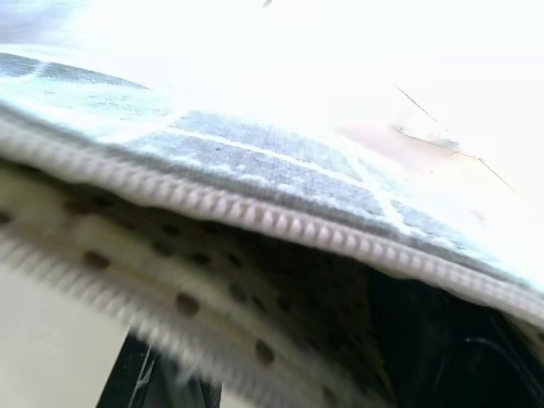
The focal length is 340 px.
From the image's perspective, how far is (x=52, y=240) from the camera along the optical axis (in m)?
0.04

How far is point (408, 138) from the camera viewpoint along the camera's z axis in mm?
180

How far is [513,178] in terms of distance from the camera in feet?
0.58

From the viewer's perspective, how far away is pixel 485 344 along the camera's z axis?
0.176ft

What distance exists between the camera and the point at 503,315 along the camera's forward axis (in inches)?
2.13

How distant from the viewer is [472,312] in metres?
0.06

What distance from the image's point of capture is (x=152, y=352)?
5.4cm

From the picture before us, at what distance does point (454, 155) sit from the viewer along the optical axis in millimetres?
179

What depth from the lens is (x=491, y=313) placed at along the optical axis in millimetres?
55
